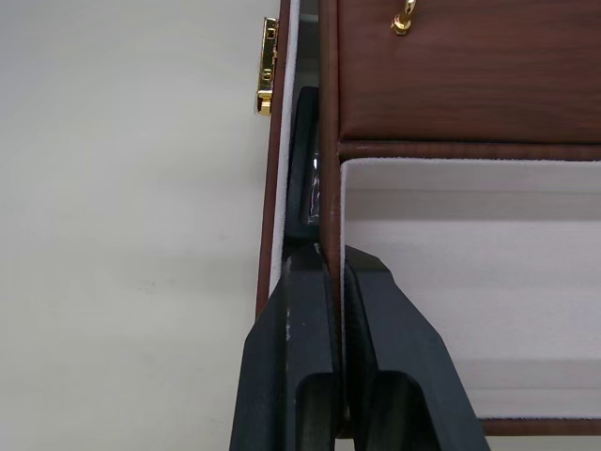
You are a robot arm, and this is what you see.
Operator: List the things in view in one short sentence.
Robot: A brown box with a pale lining and gold-coloured fittings, a dark object inside it, and black gripper fingers are in view on a pale surface.
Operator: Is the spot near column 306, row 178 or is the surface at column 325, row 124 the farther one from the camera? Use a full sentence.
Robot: As for the spot near column 306, row 178 and the surface at column 325, row 124, the farther away is the spot near column 306, row 178.
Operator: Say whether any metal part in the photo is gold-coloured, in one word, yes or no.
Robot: Yes
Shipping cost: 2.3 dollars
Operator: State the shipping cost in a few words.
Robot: 2.3 dollars
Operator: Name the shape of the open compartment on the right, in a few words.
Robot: Rectangular
